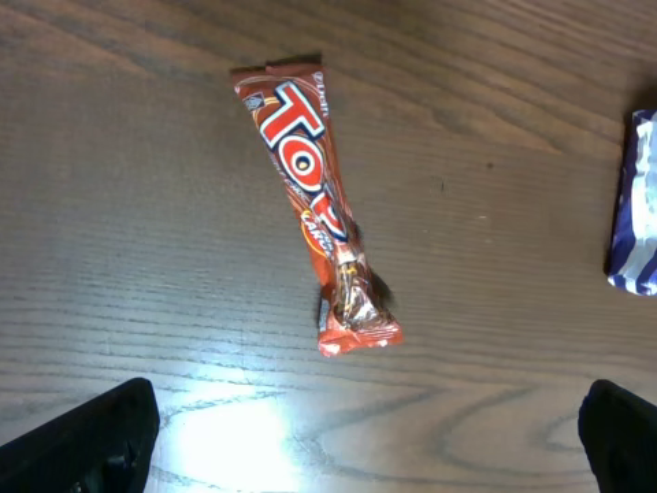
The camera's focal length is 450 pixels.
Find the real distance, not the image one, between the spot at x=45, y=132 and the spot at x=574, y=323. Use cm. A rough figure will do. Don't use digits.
Thirty-seven centimetres.
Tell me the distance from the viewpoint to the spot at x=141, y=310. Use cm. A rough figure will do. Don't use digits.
Twenty-six centimetres.
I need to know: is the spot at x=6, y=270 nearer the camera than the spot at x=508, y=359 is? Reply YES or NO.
YES.
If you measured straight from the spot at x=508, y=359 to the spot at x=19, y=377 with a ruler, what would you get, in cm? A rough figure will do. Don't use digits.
Thirty-one centimetres.
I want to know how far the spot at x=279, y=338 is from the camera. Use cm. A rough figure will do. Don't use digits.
Twenty-eight centimetres.
